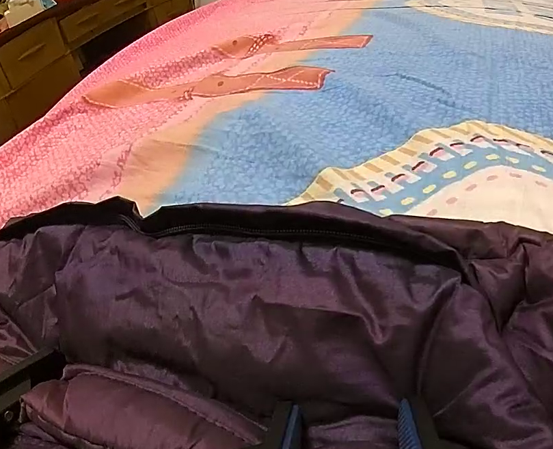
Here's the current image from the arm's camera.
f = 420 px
Query: In this image, is point (414, 309) over 14 cm away from the camera? True or false?
Result: false
Query: Given 30 cm, is point (79, 119) nearer the camera than that? True or false?
Result: false
Query: Given 90 cm, is point (74, 106) nearer the camera than that? True or false?
Result: true
Query: Is the distance from the camera to point (327, 90) greater than the distance to point (139, 190)? True or false?
Result: true
Query: Next, the distance between point (74, 106) and point (504, 368).
Result: around 46.3 cm
